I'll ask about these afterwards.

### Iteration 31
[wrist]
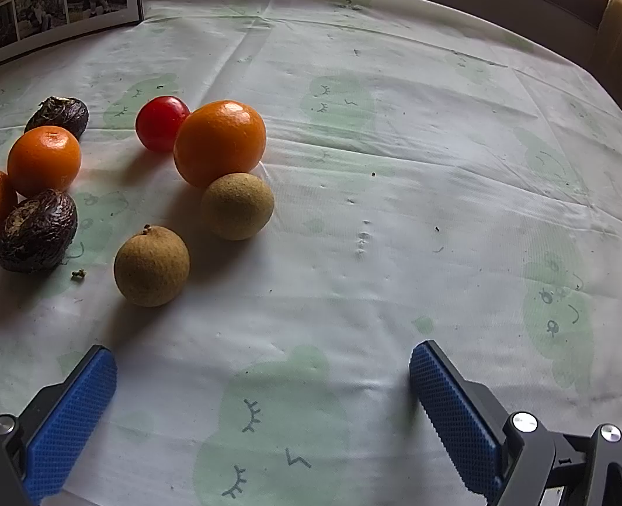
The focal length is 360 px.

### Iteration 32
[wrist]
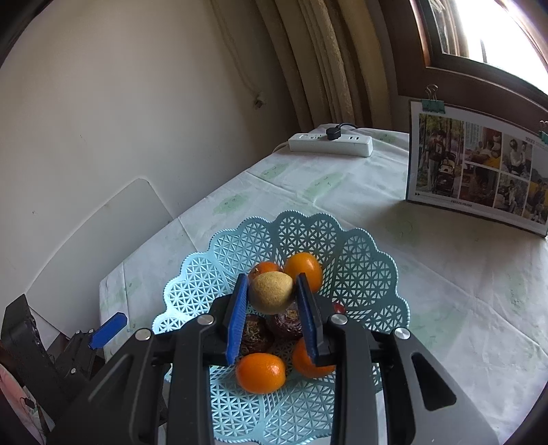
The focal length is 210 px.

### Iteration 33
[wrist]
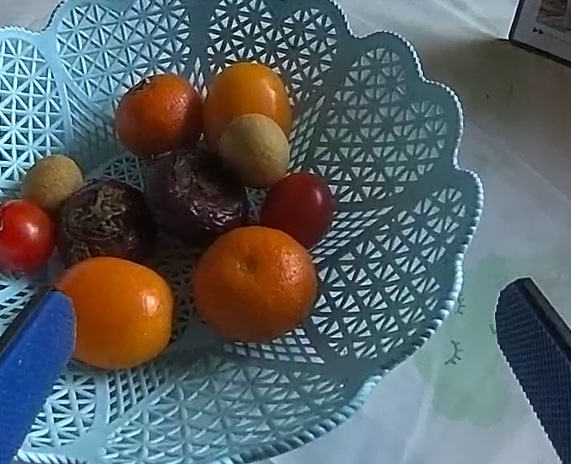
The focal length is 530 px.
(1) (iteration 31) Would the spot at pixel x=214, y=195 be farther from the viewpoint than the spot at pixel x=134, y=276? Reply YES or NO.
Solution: YES
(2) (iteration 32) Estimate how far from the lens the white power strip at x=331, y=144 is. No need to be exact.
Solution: ~16 in
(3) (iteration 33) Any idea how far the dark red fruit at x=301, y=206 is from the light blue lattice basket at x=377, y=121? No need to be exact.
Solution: ~2 in
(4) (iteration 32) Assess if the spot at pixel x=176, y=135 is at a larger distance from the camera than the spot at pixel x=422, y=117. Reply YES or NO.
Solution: YES
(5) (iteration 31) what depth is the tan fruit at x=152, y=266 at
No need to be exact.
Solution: ~4 in
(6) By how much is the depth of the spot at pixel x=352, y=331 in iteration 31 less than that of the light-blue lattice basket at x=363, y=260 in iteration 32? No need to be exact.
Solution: 2 in
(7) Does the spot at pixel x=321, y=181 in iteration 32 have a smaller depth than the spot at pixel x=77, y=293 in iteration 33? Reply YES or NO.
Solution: NO
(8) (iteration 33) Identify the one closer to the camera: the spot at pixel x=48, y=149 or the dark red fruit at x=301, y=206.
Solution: the dark red fruit at x=301, y=206
